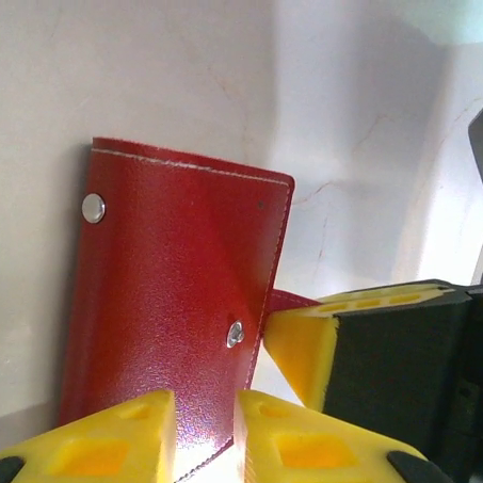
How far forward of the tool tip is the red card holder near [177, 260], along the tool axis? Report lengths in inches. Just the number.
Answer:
1.1
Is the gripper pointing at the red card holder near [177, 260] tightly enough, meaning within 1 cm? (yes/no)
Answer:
no
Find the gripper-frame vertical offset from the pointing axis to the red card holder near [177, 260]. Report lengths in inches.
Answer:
up 0.9
